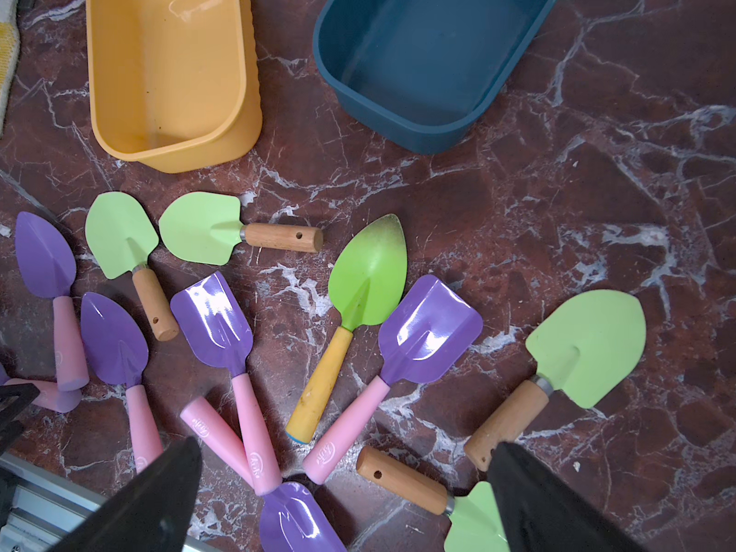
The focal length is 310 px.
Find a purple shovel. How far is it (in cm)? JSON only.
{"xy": [431, 328], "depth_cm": 28.6}
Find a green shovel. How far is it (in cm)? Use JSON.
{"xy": [584, 346], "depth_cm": 27.4}
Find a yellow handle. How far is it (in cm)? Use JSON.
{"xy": [314, 397], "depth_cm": 28.0}
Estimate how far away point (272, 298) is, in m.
0.328
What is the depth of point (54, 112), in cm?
39.8
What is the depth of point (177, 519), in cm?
8.4
